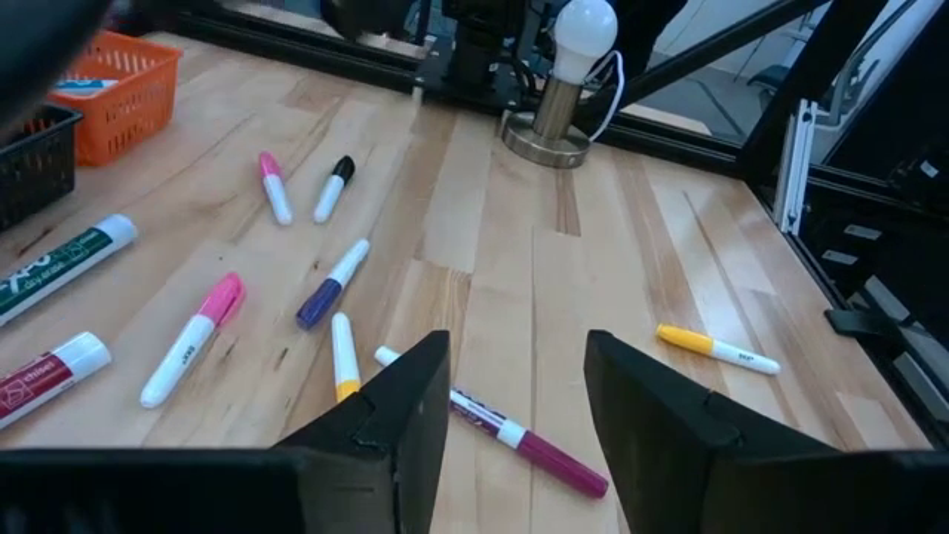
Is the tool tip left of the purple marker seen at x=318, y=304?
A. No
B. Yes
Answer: A
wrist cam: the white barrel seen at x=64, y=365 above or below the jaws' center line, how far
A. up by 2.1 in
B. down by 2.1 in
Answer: B
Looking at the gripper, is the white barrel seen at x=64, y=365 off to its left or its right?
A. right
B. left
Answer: B
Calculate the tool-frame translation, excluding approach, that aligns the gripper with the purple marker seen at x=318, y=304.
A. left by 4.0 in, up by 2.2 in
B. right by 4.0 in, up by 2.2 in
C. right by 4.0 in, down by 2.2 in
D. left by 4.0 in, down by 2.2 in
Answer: D
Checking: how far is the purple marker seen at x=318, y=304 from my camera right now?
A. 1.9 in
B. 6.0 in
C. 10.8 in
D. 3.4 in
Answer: C
